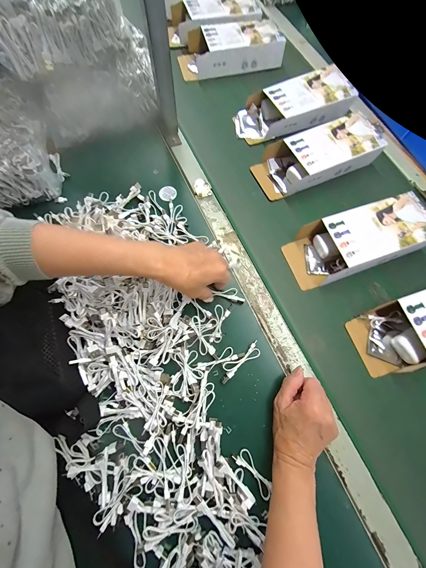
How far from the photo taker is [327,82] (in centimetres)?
49.2

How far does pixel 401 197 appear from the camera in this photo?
16.25 inches

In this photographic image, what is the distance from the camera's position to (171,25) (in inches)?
24.66

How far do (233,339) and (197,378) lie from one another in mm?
84

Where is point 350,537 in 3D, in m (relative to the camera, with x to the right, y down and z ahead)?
(0.177, 0.327, 0.292)

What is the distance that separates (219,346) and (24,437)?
0.246 meters

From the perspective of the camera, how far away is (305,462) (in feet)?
0.933

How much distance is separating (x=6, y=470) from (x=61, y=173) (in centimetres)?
47.5

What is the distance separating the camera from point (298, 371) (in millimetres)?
332

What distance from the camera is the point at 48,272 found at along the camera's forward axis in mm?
267

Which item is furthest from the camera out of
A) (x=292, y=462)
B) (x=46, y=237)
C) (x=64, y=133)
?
(x=64, y=133)

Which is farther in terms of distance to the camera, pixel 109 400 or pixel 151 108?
pixel 151 108

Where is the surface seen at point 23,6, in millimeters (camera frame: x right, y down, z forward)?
(-278, -407, 333)

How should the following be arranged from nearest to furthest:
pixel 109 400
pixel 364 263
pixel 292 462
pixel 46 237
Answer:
pixel 46 237 → pixel 292 462 → pixel 109 400 → pixel 364 263

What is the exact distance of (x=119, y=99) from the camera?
45.0 centimetres

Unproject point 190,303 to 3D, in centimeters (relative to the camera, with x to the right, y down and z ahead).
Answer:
(-3.8, 3.3, 37.2)

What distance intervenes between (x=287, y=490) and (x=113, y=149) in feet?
2.111

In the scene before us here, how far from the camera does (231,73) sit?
1.871 ft

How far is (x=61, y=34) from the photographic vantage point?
14.35 inches

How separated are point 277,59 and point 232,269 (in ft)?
1.876

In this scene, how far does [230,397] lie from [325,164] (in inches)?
17.83

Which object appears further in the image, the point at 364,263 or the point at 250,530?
the point at 364,263

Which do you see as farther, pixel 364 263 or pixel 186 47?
pixel 186 47
